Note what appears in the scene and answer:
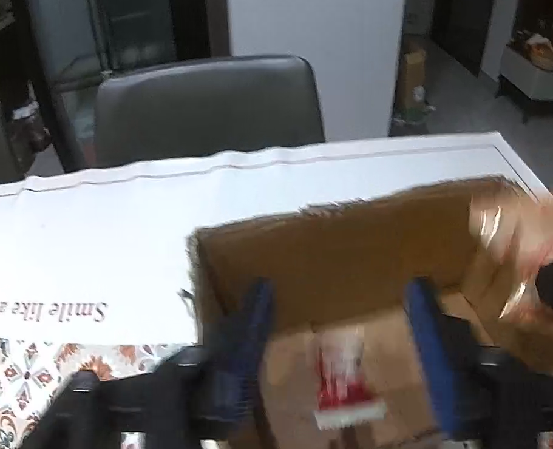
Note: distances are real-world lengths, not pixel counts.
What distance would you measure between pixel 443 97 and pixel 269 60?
6.534 feet

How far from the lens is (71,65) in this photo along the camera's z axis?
4.056ft

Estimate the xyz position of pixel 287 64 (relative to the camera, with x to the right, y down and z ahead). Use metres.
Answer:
(0.011, -0.247, 0.540)

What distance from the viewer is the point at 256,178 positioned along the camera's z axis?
0.503 meters

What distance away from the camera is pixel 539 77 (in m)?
1.628

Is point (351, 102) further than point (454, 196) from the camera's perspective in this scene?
Yes

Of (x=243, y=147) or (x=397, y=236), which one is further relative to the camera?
(x=243, y=147)

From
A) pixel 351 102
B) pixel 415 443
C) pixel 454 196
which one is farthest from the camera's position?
pixel 351 102

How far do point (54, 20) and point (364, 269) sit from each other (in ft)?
4.803

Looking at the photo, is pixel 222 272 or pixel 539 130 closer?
pixel 222 272

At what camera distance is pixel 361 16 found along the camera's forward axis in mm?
1095

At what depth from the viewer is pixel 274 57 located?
0.546m

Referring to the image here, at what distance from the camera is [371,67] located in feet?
4.064

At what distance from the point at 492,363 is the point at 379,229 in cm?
18.3

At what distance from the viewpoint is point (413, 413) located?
26.0 cm

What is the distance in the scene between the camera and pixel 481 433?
0.062m

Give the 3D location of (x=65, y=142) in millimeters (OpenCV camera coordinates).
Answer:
(-950, -330, 1442)

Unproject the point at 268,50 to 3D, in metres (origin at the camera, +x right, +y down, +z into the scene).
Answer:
(-0.042, -0.589, 1.175)

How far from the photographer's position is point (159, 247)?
16.84 inches

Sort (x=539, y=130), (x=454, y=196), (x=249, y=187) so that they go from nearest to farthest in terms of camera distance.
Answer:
(x=454, y=196), (x=249, y=187), (x=539, y=130)

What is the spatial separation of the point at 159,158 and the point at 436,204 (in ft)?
1.489

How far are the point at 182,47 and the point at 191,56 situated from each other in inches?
1.93

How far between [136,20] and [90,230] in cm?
104.0
